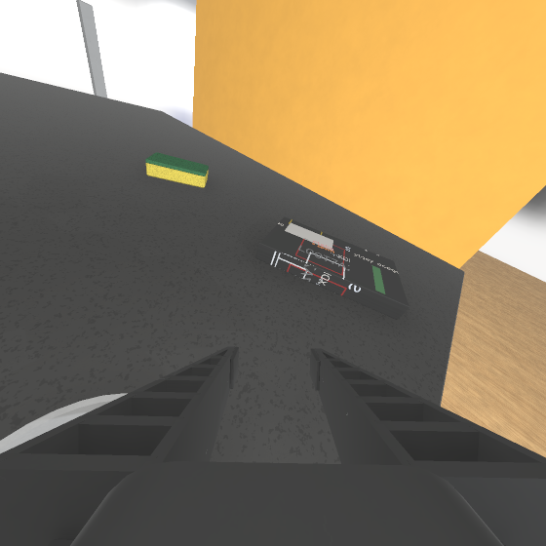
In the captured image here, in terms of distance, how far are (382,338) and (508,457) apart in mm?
179

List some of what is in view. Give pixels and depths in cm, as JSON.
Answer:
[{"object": "sponge", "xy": [176, 170], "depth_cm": 38.2}]

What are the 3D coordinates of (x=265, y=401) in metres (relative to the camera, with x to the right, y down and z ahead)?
(-0.005, 0.087, 0.140)

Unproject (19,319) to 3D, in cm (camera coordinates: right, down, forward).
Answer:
(-16.9, 3.1, 13.7)

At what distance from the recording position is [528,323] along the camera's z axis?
183.6 cm

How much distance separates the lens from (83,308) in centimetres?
15.5

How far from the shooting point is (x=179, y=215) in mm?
300

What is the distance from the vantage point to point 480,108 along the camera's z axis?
1.597ft

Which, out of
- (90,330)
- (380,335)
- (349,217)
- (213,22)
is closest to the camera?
(90,330)

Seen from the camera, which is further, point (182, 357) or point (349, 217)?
point (349, 217)

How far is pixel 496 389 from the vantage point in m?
1.110

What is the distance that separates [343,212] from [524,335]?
7.259ft

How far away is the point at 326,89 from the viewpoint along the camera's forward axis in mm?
701

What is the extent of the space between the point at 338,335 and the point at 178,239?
0.216 meters

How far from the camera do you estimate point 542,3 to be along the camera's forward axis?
1.308ft

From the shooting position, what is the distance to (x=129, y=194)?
308 millimetres

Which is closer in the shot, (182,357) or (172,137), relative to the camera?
(182,357)

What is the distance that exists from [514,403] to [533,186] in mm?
1252
